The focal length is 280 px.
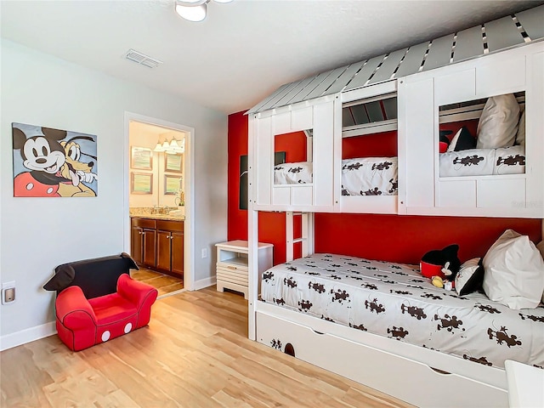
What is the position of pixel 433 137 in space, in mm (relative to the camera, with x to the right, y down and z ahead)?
(960, -398, 1652)

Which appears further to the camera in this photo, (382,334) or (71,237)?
(71,237)

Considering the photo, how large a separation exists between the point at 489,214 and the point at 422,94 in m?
0.79

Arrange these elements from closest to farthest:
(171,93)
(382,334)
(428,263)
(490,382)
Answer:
(490,382)
(382,334)
(428,263)
(171,93)

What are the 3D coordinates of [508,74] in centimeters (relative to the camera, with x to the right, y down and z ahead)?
(124, -68, 146)

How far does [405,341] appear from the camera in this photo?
1.67m

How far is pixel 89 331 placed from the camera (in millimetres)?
2229

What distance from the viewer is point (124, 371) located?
76.5 inches

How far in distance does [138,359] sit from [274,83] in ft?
9.15

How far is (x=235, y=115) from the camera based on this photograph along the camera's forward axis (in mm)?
4027

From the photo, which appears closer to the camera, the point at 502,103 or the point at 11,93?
the point at 502,103

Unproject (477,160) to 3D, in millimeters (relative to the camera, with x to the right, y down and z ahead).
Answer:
(1144, -244, 1545)

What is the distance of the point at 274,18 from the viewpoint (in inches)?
73.9

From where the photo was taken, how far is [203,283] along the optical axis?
381cm

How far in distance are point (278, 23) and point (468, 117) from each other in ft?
4.84

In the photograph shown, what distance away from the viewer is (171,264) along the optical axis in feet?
13.3

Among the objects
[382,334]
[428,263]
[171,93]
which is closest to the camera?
[382,334]

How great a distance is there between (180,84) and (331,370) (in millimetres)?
3046

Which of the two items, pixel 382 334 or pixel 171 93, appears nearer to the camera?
pixel 382 334

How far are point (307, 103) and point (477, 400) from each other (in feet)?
6.87

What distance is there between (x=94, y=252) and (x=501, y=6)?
3795 mm

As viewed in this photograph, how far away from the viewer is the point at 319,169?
209 cm

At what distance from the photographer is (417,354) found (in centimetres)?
164
